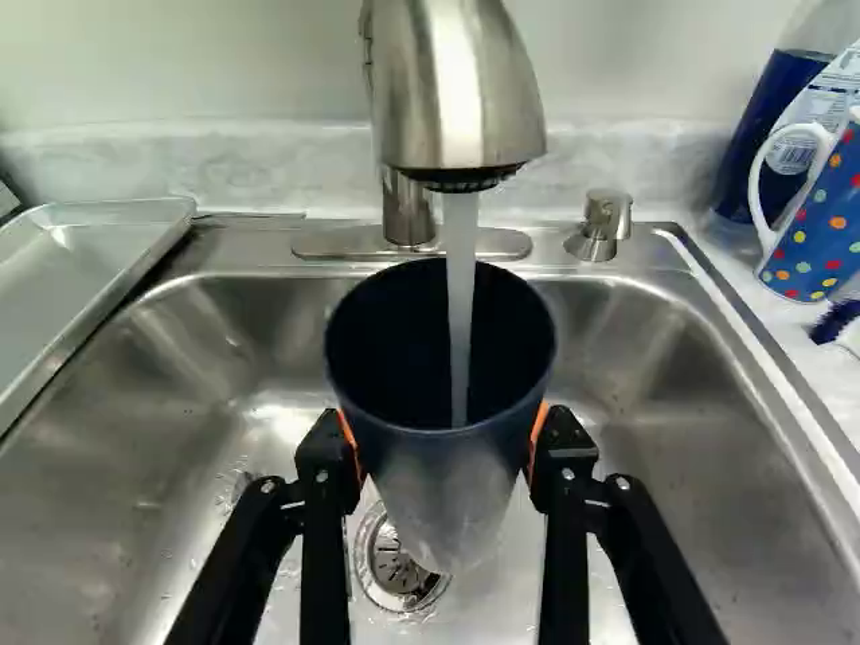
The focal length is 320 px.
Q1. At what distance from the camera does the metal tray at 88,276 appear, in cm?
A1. 30.5 cm.

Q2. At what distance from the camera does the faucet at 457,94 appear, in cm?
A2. 8.3 cm.

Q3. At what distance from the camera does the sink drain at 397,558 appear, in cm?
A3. 34.9 cm.

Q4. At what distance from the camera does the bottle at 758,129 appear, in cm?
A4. 27.3 cm.

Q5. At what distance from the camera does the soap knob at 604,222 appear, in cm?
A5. 30.8 cm.

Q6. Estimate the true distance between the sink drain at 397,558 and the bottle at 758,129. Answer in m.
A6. 0.547 m.

